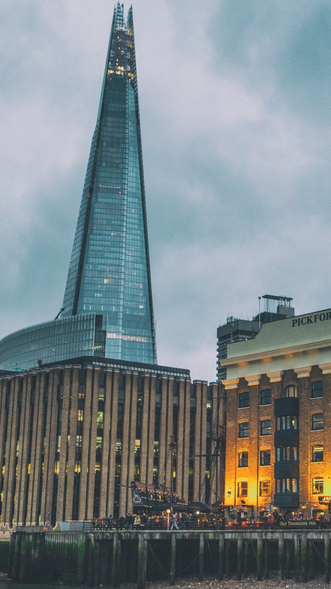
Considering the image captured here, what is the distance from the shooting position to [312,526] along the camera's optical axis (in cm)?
5972

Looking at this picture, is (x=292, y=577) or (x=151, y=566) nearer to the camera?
(x=292, y=577)

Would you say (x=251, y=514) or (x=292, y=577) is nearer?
(x=292, y=577)

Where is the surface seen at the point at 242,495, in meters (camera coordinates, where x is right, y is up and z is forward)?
(7.17, -18.66, 78.56)

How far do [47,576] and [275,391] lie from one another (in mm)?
26132

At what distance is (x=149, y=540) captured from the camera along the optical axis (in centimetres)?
6762

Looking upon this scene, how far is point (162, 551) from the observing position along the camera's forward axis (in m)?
69.4

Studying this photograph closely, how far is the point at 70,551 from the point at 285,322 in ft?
92.4

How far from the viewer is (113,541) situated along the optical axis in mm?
68000

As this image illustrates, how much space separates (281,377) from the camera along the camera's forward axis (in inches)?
3049

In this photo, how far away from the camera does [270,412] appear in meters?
77.8

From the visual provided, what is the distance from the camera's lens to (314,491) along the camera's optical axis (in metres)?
72.1

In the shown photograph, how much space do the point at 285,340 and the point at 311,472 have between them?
41.1 ft

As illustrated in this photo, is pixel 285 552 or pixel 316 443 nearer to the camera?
pixel 285 552

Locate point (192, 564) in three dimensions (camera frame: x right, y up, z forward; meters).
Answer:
(2.19, -21.51, 67.31)

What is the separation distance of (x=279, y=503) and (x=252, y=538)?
45.2 ft

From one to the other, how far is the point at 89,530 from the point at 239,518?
45.3 ft

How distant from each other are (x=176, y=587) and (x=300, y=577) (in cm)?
1032

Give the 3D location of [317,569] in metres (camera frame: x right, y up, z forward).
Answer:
(10.73, -19.32, 59.44)

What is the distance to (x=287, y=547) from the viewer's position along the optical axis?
195 feet

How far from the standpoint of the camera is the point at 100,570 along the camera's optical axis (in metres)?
69.2
